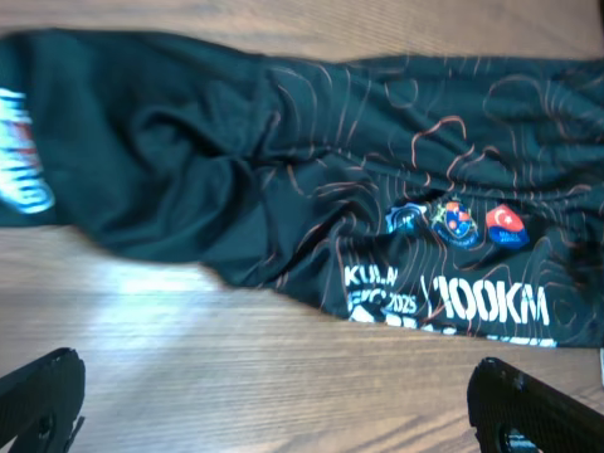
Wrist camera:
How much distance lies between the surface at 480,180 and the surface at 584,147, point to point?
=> 16.0 cm
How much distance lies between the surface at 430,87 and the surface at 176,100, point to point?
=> 22.4 cm
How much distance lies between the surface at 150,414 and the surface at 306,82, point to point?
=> 23.0 cm
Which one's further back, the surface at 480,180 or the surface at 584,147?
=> the surface at 584,147
